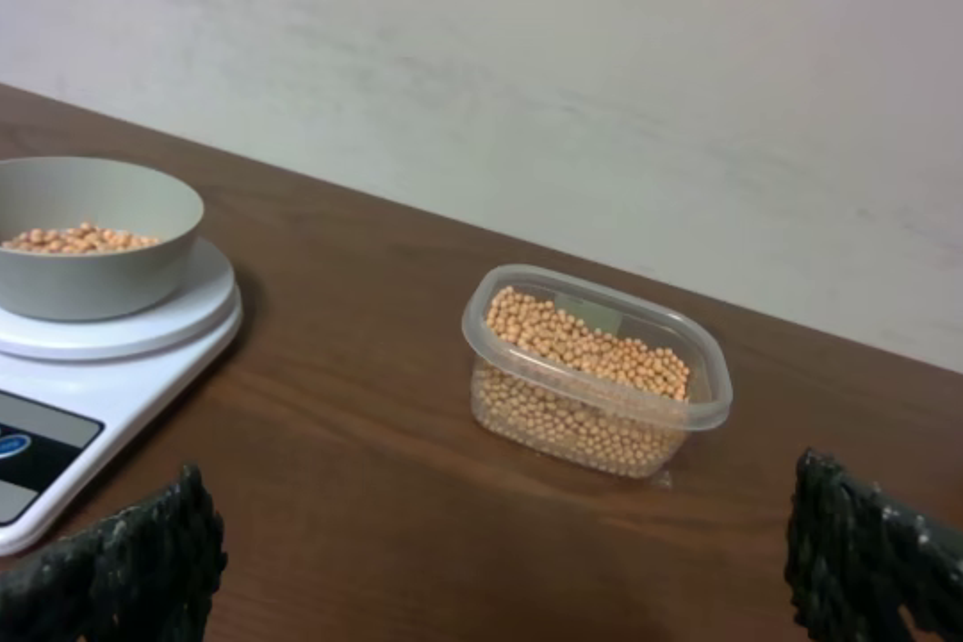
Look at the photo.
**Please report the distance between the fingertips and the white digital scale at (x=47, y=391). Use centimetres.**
27 centimetres

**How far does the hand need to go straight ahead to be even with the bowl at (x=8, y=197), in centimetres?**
24 centimetres

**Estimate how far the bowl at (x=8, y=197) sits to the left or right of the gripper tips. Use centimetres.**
27 centimetres left

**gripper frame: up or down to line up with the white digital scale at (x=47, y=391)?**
down

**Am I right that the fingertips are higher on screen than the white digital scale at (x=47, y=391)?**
no

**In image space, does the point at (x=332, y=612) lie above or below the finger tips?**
below

